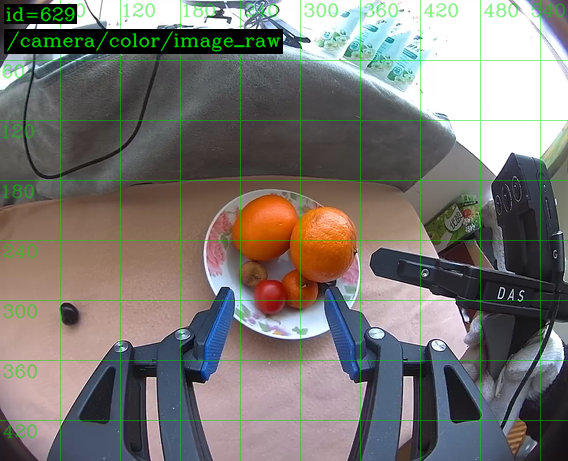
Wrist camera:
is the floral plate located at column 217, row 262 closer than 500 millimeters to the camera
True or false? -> True
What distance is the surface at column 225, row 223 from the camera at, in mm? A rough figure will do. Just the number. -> 237
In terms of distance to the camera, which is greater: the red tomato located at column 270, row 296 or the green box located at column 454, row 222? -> green box
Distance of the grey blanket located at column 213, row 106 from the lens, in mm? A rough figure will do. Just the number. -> 173
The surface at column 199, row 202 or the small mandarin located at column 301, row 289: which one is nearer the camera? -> small mandarin located at column 301, row 289
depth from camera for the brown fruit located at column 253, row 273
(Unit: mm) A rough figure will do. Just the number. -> 214
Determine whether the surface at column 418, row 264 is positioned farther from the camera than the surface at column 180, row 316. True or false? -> False
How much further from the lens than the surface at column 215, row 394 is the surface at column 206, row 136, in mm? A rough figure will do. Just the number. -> 35
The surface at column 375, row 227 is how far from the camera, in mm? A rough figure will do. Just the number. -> 340
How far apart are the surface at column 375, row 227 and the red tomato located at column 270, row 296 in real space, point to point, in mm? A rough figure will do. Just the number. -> 231
